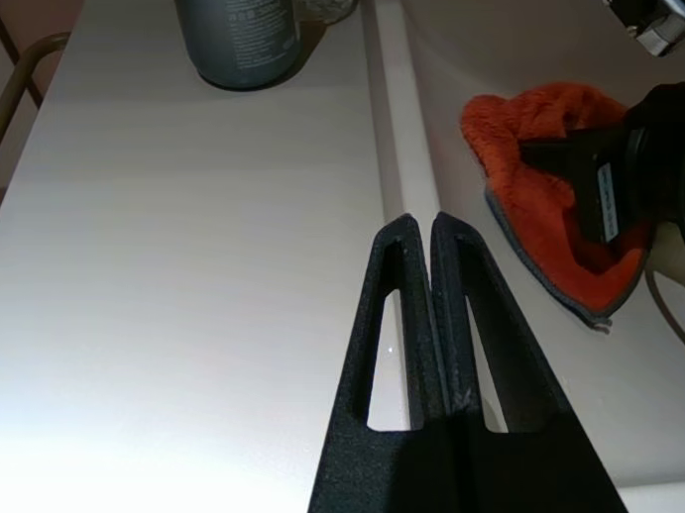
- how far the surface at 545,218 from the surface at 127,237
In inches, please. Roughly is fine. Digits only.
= 9
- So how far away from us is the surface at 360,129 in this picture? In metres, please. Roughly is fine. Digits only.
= 0.41
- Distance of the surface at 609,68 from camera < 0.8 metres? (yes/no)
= Yes.
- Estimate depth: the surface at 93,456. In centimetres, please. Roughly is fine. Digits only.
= 28
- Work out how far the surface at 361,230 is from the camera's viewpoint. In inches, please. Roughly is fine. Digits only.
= 14
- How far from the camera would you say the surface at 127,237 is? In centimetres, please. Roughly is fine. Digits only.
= 36
